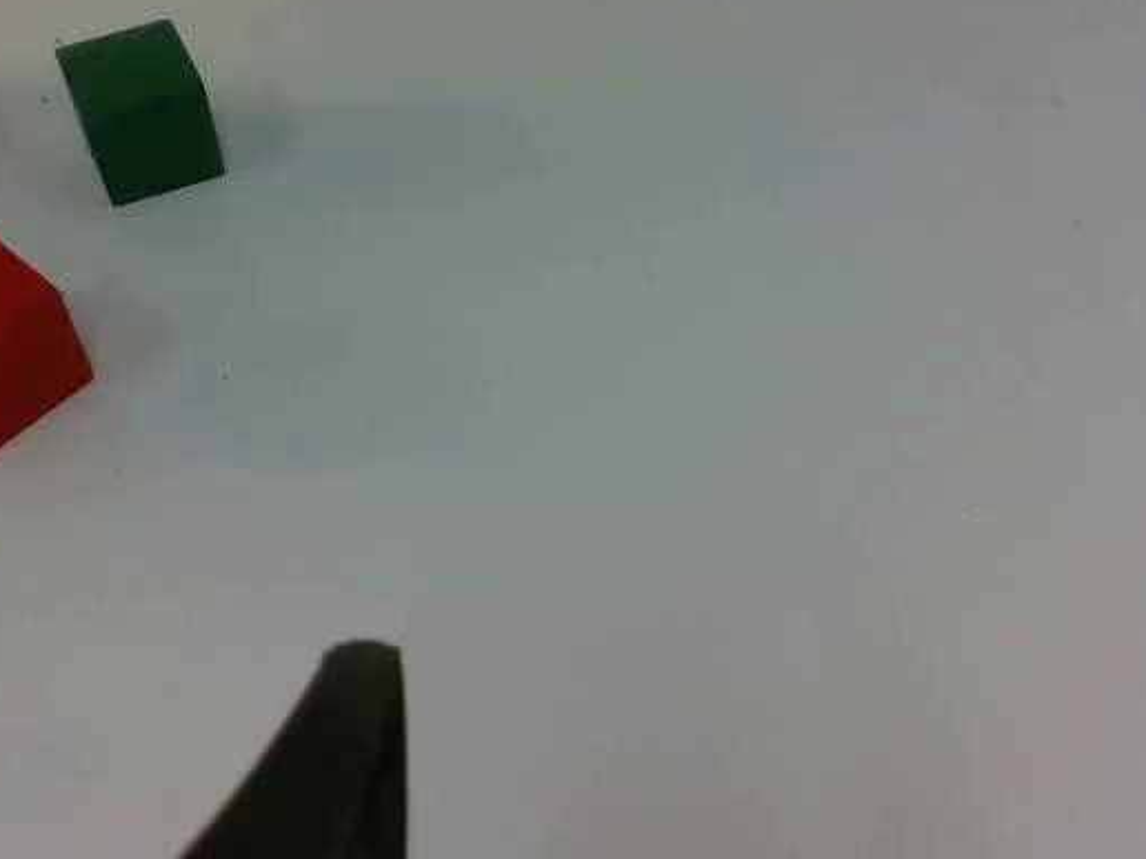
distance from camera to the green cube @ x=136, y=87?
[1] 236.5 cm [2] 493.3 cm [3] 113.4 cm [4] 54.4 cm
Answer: [4]
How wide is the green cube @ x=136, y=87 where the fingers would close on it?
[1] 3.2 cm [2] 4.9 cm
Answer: [2]
